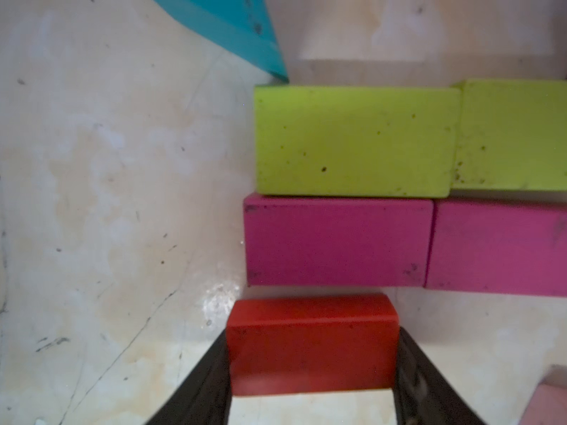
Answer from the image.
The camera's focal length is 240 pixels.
The direct distance between the flat rectangular red block located at column 312, row 352 and the spot at column 223, row 213 works out to 2 inches.
The distance from the camera to the spot at column 223, row 213 is 4 inches.
The distance from the camera to the flat rectangular red block located at column 312, row 352 is 3 inches.
The spot at column 488, row 336 has a depth from the camera of 4 inches.
